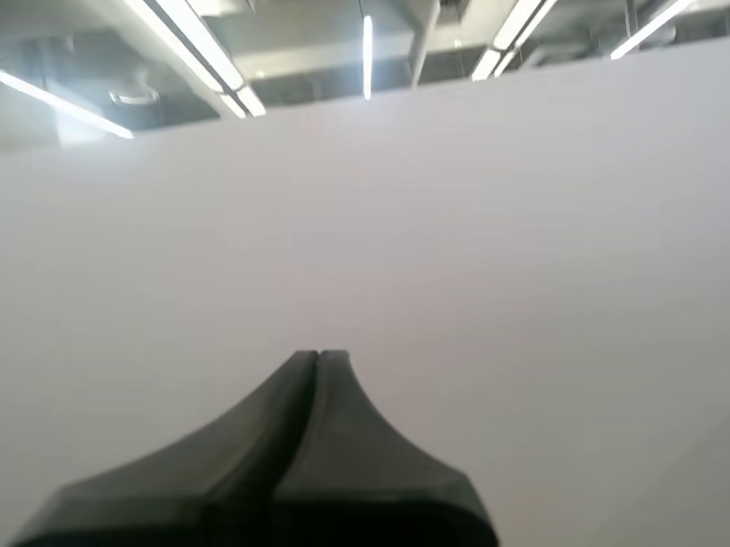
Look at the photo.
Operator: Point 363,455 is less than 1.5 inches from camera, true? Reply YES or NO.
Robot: NO.
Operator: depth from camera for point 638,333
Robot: 19.0 inches.
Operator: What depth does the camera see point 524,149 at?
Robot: 18.7 inches.
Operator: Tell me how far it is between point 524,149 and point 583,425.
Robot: 12.3 inches.
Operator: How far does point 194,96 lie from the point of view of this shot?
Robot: 141.3 inches.
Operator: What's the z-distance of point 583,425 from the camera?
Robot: 19.4 inches.
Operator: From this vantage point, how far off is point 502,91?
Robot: 18.8 inches.
